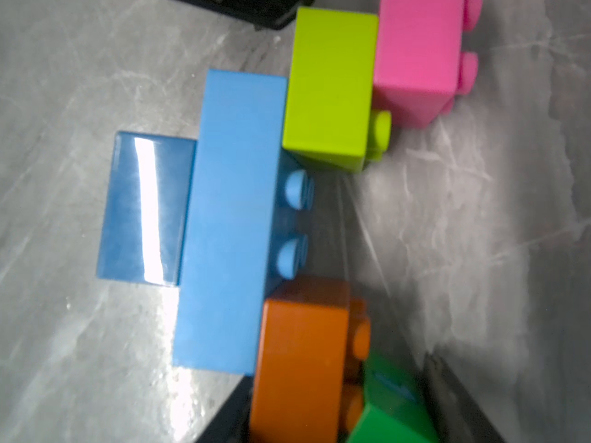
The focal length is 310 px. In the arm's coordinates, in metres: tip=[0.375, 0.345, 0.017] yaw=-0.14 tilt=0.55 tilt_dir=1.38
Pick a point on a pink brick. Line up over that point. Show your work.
Pink brick: pixel (429, 7)
Going straight down, the gripper lands at: (340, 372)
Offset right in the image ≈ 0.019 m
Offset up in the image ≈ 0.089 m
Image right, in the arm's axes = (cos(yaw), sin(yaw)) = (cos(-0.14), sin(-0.14)) = (0.990, -0.140)
Image up, in the arm's axes = (-sin(yaw), cos(yaw)) = (0.140, 0.990)
Move = offset right · image right + offset up · image up = 0.019 · (0.990, -0.140) + 0.089 · (0.140, 0.990) = (0.031, 0.085) m
Goal = tip + move = (0.375, 0.345) + (0.031, 0.085) = (0.406, 0.430) m
Length of the move = √(0.031² + 0.085²) = 0.090 m
Lined up to begin with (within 0.02 m)? 0.090 ≥ 0.02, so no
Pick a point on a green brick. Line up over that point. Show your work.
Green brick: pixel (331, 94)
Going straight down, the gripper lands at: (340, 372)
Offset right in the image ≈ -0.004 m
Offset up in the image ≈ 0.070 m
Image right, in the arm's axes = (cos(yaw), sin(yaw)) = (cos(-0.14), sin(-0.14)) = (0.990, -0.140)
Image up, in the arm's axes = (-sin(yaw), cos(yaw)) = (0.140, 0.990)
Move = offset right · image right + offset up · image up = -0.004 · (0.990, -0.140) + 0.070 · (0.140, 0.990) = (0.006, 0.070) m
Goal = tip + move = (0.375, 0.345) + (0.006, 0.070) = (0.381, 0.415) m
Length of the move = √(0.006² + 0.070²) = 0.070 m
Lined up to begin with (within 0.02 m)? 0.070 ≥ 0.02, so no
